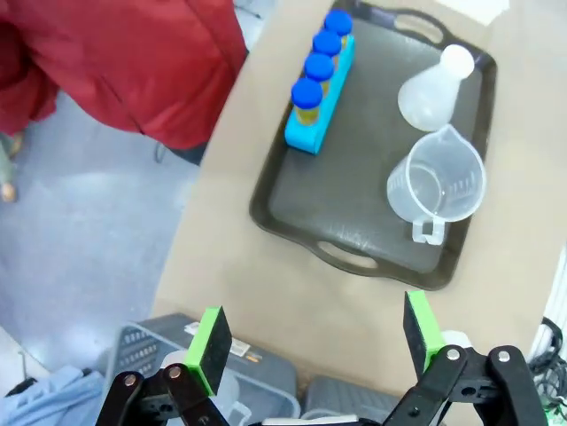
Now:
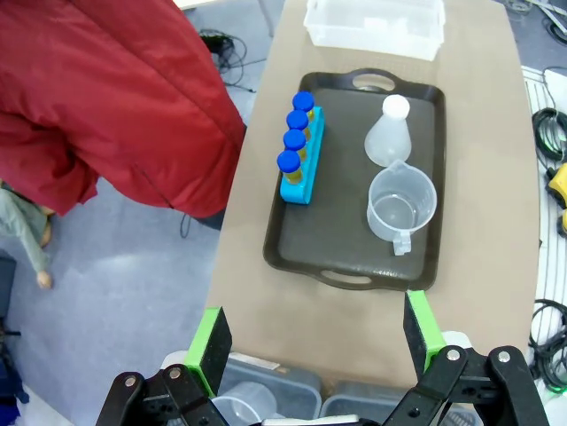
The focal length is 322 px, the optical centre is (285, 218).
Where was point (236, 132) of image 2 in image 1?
[236, 55]
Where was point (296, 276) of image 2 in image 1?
[285, 242]
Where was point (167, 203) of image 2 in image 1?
[138, 128]
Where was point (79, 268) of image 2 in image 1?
[45, 182]
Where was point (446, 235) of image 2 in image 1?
[470, 227]
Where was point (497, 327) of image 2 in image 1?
[499, 343]
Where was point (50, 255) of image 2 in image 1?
[18, 165]
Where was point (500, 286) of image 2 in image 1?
[513, 298]
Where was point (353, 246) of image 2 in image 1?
[362, 217]
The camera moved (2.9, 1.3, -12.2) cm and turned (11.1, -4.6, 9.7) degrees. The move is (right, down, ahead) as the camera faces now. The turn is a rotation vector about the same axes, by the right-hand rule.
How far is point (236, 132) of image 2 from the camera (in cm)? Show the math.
Match in image 1: (236, 55)
Lens distortion: too large to triangulate
Estimated depth ≈ 72.5 cm
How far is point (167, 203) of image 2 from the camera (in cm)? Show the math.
Match in image 1: (138, 128)
Lens distortion: too large to triangulate
Estimated depth ≈ 69.1 cm
